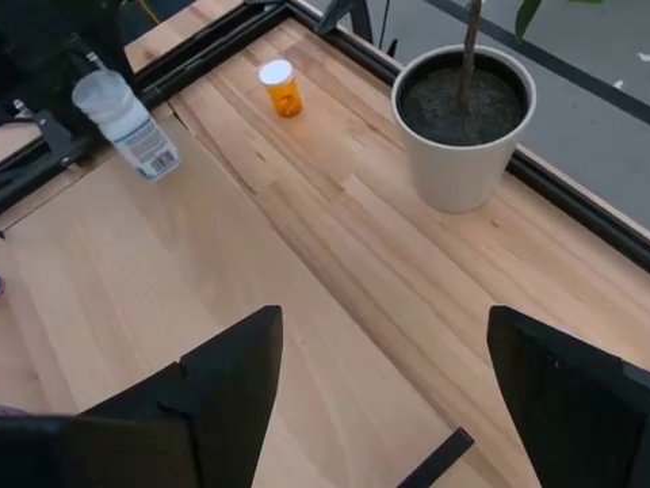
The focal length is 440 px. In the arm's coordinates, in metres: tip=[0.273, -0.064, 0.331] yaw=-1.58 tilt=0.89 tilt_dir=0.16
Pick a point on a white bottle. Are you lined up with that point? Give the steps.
White bottle: pixel (103, 96)
Going straight down, the gripper lands at: (424, 425)
Error right in the picture ~ -0.211 m
Error up in the picture ~ 0.216 m
Picture right, in the arm's axes = (cos(yaw), sin(yaw)) = (cos(-1.58), sin(-1.58)) = (-0.009, -1.000)
Picture up, in the arm's axes = (-sin(yaw), cos(yaw)) = (1.000, -0.009)
Move = error right * picture right + error up * picture up = -0.211 * (-0.009, -1.000) + 0.216 * (1.000, -0.009) = (0.218, 0.209) m
New position = tip + move = (0.273, -0.064) + (0.218, 0.209) = (0.491, 0.145) m
Distance to move = sqrt(0.218**2 + 0.209**2) = 0.302 m
Lined up (within 0.02 m)? 0.302 >= 0.02, so no
